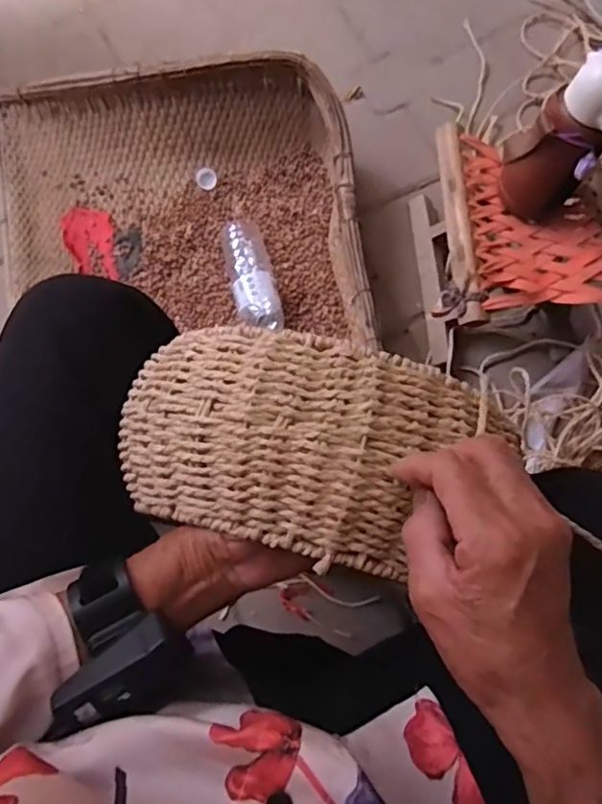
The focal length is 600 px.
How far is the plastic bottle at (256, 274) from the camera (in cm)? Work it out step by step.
Edges: (240, 220), (263, 328)
Physical span ≈ 16.7 cm
Span in the image = √((263 − 240)² + (328 − 220)²) = 110 px
Distance from the camera = focal length × physical span / span in the image = 600 × 16.7 / 110 = 91.1 cm
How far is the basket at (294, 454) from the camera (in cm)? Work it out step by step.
Edges: (186, 332), (515, 444)
Physical span ≈ 21.1 cm
Span in the image = √((515 − 186)² + (444 − 332)²) = 348 px
Distance from the camera = focal length × physical span / span in the image = 600 × 21.1 / 348 = 36.4 cm
